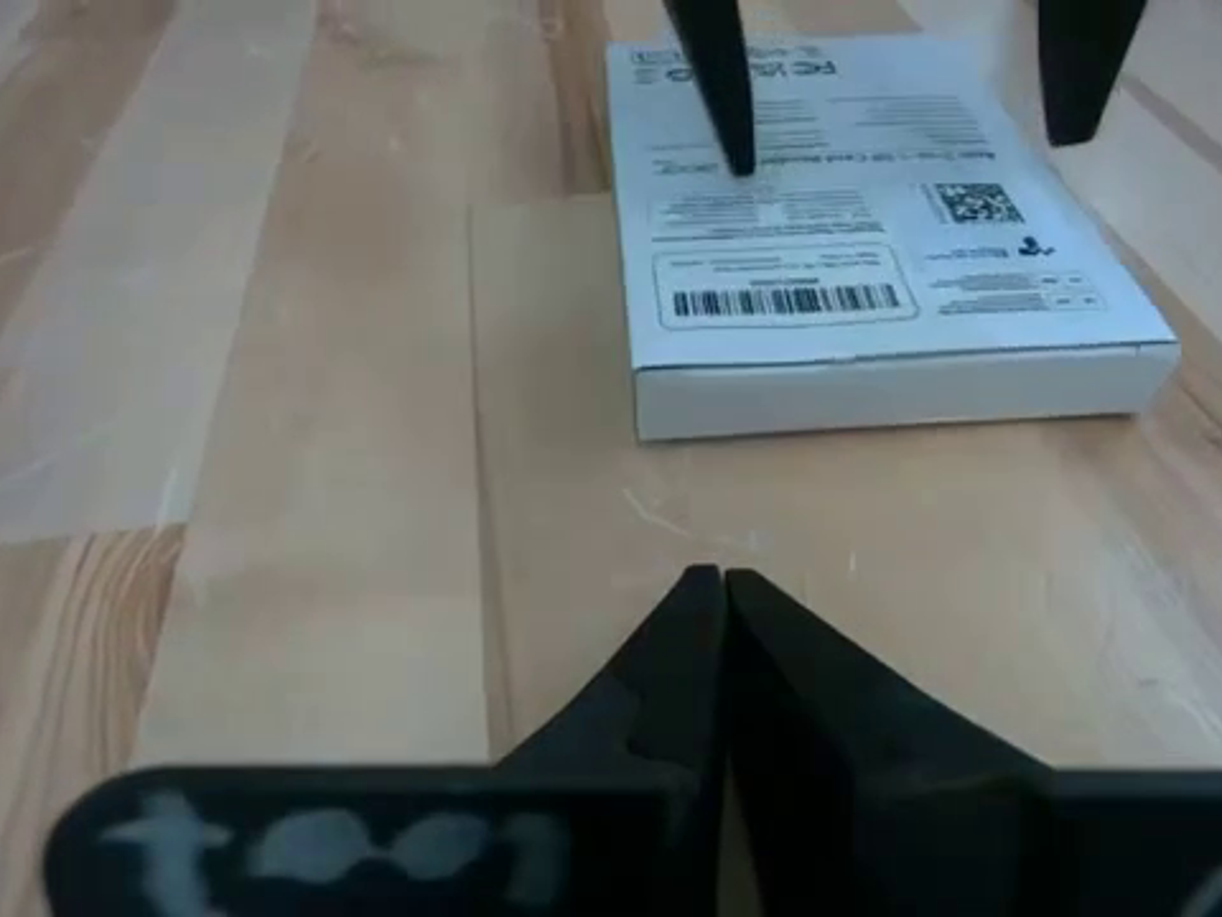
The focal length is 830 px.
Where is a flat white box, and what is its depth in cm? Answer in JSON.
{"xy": [871, 243], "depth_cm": 14.2}
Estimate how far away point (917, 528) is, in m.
0.12
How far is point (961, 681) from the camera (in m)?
0.11
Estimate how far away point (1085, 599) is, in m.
0.12
